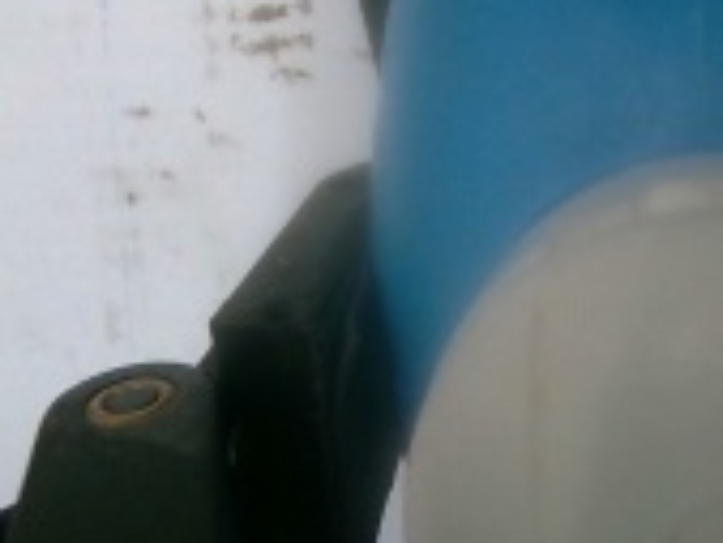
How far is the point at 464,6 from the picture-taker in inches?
2.86

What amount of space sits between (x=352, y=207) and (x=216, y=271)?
273mm

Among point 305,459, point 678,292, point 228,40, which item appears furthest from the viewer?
point 228,40

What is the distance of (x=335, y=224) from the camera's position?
0.091 metres

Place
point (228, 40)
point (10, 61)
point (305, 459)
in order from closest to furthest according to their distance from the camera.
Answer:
point (305, 459)
point (228, 40)
point (10, 61)

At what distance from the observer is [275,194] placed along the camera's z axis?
347 mm

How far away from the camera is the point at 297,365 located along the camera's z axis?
0.076 meters

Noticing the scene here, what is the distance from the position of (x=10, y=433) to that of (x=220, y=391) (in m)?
0.358

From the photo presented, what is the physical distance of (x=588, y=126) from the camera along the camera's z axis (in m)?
0.065

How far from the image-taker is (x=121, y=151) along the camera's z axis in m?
0.361

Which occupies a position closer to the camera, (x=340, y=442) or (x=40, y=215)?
(x=340, y=442)

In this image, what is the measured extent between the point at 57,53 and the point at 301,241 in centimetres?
29.7

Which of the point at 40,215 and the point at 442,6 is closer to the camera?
the point at 442,6

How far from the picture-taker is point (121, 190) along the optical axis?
0.366 m

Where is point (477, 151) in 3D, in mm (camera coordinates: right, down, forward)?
(9, -9, 71)

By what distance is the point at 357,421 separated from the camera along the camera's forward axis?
83 mm

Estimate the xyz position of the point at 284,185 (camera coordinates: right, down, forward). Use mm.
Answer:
(-26, -31, 345)

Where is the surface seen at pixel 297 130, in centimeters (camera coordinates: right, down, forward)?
(-2.1, -5.0, 33.7)

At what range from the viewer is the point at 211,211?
357 mm

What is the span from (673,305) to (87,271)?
1.134ft

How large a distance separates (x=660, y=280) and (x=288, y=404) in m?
0.034

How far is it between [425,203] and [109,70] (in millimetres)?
302

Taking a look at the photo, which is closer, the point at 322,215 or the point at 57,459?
the point at 57,459
